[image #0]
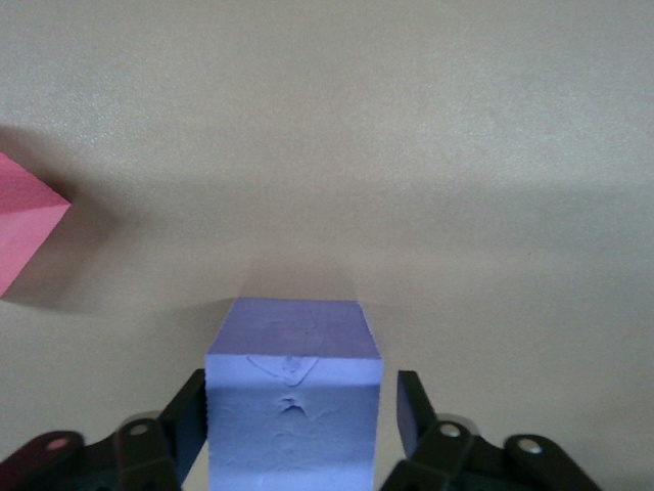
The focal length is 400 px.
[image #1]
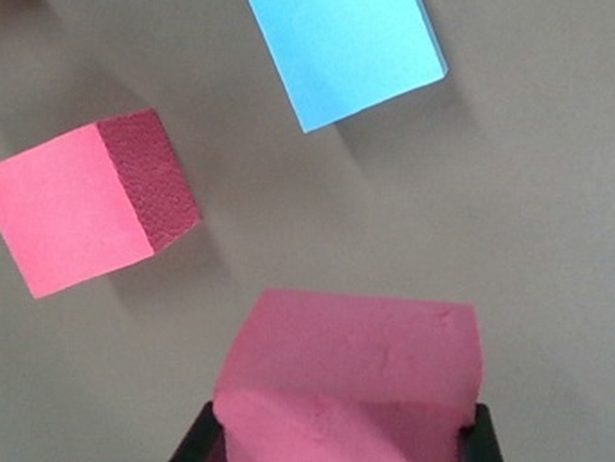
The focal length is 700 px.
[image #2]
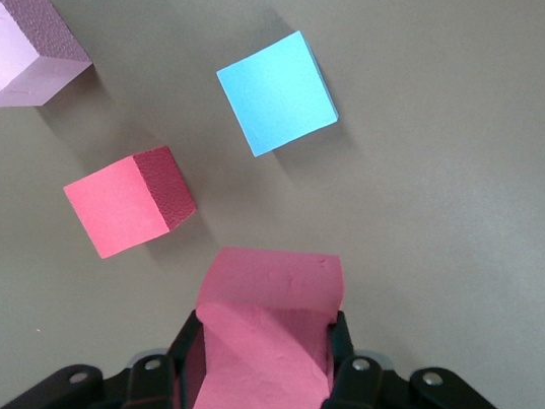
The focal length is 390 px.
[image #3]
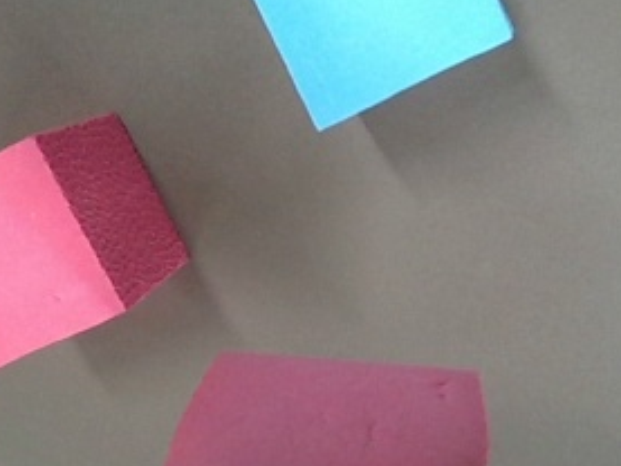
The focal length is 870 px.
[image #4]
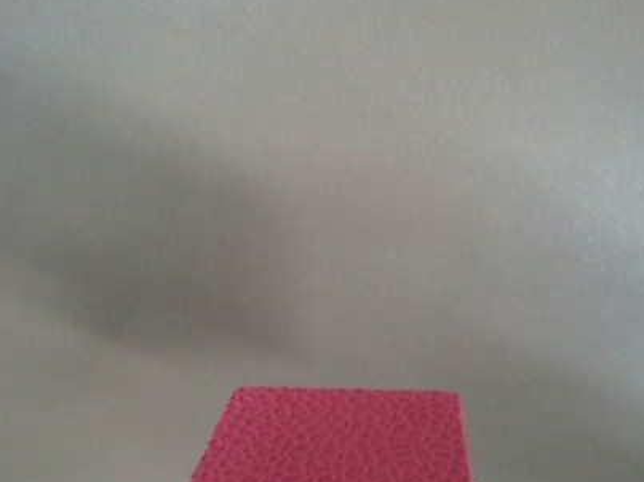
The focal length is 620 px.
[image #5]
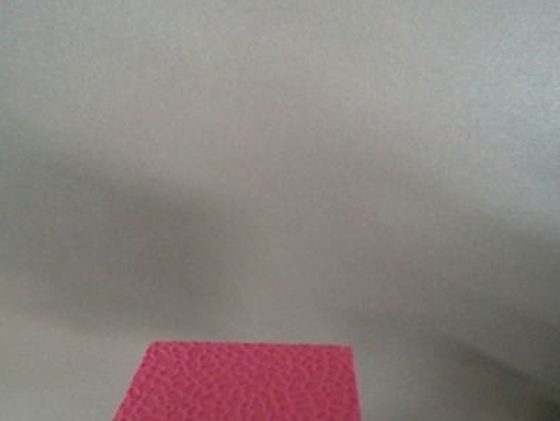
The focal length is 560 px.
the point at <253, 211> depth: 26 cm.
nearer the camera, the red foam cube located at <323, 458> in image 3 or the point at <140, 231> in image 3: The red foam cube located at <323, 458> in image 3.
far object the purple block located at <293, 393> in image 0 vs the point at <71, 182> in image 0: The point at <71, 182> in image 0.
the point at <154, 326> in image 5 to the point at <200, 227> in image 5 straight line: 6 cm.
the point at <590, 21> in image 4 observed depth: 25 cm.
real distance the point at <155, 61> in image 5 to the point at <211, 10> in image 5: 3 cm.
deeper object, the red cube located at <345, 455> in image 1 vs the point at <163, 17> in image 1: The point at <163, 17> in image 1.
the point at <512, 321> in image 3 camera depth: 31 cm.
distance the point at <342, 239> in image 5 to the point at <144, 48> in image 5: 12 cm.
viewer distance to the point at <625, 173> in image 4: 26 cm.
